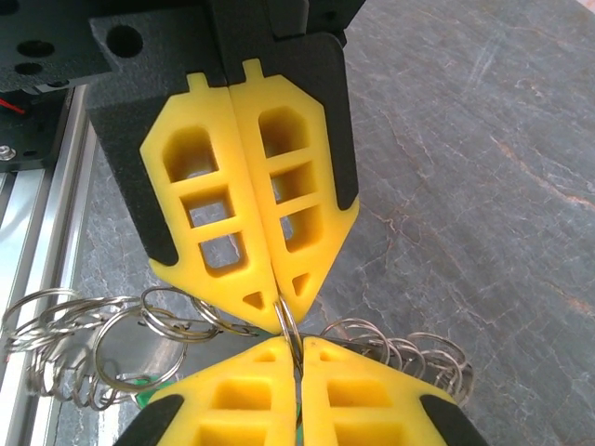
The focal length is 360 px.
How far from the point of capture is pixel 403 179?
0.334 metres

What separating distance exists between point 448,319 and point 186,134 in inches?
9.43

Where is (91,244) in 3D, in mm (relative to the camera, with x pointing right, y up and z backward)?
(-160, -19, -275)

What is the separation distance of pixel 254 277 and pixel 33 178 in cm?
31.7

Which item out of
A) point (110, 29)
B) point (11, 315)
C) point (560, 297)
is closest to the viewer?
point (110, 29)

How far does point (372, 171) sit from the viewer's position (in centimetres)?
33.7

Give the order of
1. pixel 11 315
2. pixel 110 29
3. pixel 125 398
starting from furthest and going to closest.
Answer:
pixel 11 315, pixel 125 398, pixel 110 29

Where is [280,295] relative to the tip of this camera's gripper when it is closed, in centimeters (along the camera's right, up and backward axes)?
(-0.6, 1.6, 0.0)

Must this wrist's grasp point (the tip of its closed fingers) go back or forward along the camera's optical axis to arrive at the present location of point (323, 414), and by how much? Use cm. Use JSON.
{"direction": "back", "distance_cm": 3.5}

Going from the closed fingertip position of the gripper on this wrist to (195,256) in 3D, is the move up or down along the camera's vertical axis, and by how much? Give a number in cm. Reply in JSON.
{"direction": "up", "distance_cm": 2.7}

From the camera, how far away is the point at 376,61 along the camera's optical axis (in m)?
0.446

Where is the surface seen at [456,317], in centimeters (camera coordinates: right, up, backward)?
(11.1, -7.0, -25.9)

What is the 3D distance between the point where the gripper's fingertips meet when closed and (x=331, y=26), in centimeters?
9.6

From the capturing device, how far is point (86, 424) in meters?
0.207

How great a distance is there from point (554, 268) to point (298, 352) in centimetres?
28.8

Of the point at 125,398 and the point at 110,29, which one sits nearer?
the point at 110,29

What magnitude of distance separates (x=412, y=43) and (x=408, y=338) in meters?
0.398

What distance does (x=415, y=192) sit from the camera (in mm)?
325

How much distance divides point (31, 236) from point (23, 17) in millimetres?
272

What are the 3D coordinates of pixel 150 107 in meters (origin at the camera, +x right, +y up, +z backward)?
(-0.030, 0.022, -0.071)

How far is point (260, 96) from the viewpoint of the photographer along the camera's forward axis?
3.06 inches

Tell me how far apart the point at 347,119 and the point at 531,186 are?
325 millimetres

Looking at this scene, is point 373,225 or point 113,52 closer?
point 113,52

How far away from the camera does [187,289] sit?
0.084m

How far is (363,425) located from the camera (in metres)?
0.058

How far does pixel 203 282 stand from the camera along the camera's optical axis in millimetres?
85

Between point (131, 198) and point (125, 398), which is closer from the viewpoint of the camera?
point (131, 198)
